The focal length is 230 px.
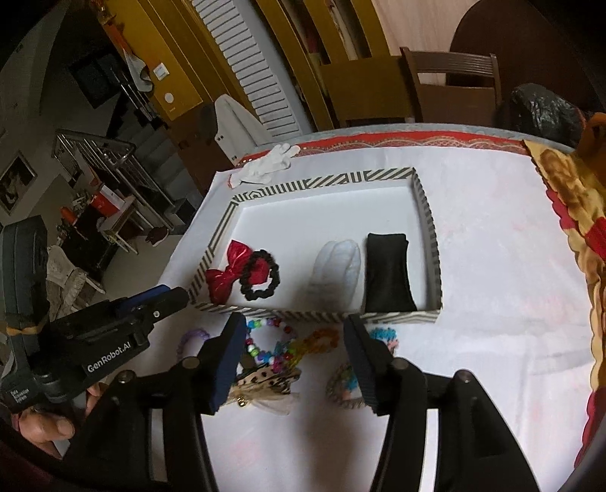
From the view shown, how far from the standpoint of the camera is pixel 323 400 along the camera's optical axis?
0.205m

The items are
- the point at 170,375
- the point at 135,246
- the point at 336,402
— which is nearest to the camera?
the point at 170,375

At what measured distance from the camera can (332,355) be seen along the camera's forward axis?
9.08 inches

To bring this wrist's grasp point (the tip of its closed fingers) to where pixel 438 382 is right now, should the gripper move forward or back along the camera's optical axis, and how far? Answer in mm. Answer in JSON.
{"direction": "back", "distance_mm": 64}

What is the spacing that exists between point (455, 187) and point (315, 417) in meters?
0.375

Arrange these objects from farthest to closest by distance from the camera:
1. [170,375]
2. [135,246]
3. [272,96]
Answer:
[135,246], [272,96], [170,375]

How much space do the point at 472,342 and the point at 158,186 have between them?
8.147ft

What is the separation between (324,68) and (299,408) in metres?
1.046

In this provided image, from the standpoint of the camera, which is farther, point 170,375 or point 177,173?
point 177,173

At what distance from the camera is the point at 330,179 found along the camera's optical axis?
355 mm

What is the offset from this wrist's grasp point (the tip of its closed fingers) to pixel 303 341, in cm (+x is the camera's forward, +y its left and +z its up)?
(11.9, -1.1, -5.5)

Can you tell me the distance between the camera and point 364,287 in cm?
26.2

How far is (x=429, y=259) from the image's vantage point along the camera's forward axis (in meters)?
0.234

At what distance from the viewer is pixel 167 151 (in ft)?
7.846

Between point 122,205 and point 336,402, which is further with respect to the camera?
point 122,205

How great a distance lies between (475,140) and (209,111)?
103.8 cm

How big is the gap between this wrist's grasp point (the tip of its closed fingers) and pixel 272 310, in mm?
124

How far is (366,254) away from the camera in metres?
0.287

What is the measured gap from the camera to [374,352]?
0.277 feet

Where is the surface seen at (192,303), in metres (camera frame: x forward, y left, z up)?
(0.314, 0.148, -0.066)

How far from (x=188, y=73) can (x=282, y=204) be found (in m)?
0.973

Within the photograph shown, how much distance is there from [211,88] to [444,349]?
1.239 meters

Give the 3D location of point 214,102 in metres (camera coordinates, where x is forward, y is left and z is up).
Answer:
(0.857, 0.365, 0.729)

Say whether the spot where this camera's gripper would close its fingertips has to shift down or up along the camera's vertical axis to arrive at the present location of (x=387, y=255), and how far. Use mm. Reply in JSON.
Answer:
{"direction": "up", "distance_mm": 40}

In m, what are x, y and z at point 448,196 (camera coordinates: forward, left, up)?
(0.287, -0.238, 0.096)

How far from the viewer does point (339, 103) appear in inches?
31.49

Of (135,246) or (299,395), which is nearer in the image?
(299,395)
